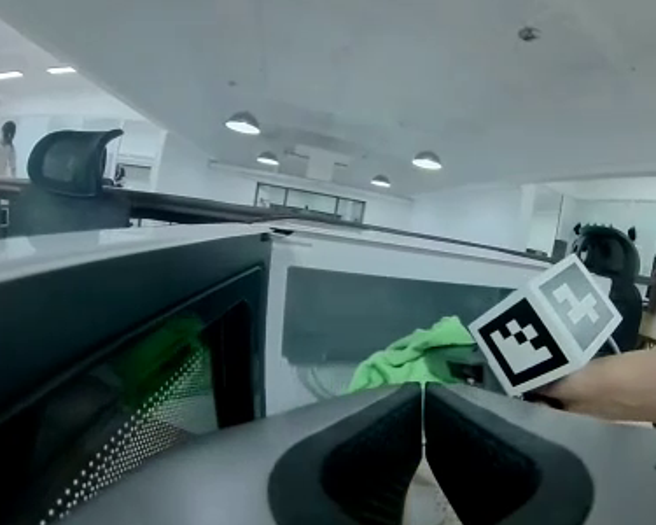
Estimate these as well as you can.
what depth is the spot at pixel <422, 16> at -> around 234cm
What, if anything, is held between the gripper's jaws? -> Nothing clearly visible
Compute the depth of the spot at pixel <233, 177> in camera coordinates. -> around 788cm
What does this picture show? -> A gripper's view of an open microwave-like appliance in a bright white room, with a green cloth and a hand-worn or hand-held cube bearing black-and-white markers nearby.
I'd like the distance from the camera to the cloth at <410, 356>. -> around 30cm
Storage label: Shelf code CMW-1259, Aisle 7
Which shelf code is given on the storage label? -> The shelf code is CMW-1259.
